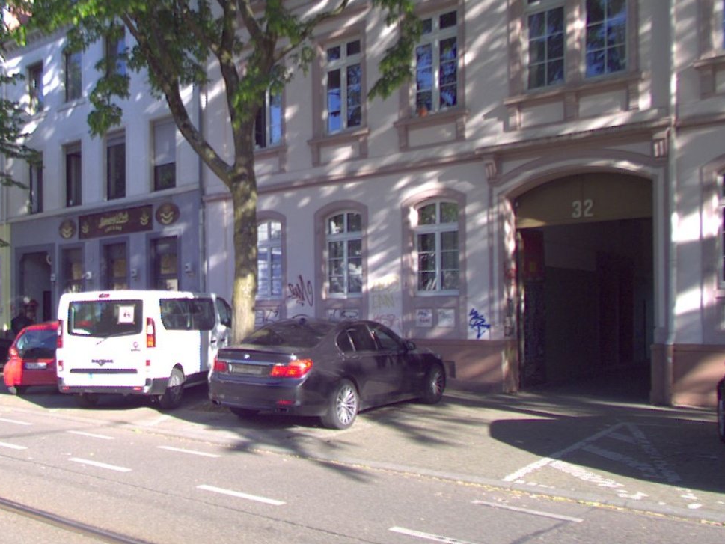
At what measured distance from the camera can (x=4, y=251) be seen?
66.3 ft

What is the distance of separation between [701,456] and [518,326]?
20.4 feet

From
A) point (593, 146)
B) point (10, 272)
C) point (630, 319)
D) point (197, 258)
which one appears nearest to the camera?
point (593, 146)

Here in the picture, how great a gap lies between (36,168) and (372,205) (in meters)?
10.7

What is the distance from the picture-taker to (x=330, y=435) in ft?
33.1

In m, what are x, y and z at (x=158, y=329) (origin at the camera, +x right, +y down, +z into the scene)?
(-3.22, 0.88, 11.48)

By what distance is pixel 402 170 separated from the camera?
15773 mm

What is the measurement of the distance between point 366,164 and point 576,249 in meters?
5.32

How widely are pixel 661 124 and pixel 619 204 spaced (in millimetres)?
1612

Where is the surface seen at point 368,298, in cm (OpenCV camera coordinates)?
(8, 55, 1622)

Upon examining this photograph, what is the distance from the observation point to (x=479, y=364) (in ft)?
48.4

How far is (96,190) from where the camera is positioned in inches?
842

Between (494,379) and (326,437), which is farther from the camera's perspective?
(494,379)

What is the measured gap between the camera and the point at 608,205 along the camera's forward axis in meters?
14.3

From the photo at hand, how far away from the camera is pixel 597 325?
63.4 feet

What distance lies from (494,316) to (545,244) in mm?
2415

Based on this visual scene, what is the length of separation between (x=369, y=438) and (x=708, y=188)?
22.7 feet

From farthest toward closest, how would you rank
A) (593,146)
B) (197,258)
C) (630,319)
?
(630,319) → (197,258) → (593,146)

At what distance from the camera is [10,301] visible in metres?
23.9

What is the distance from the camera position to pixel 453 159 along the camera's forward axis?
15.1 m

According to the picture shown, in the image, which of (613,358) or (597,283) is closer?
(597,283)

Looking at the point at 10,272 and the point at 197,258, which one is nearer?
the point at 197,258

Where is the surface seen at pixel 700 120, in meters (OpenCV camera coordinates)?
(5.14, -2.28, 12.98)
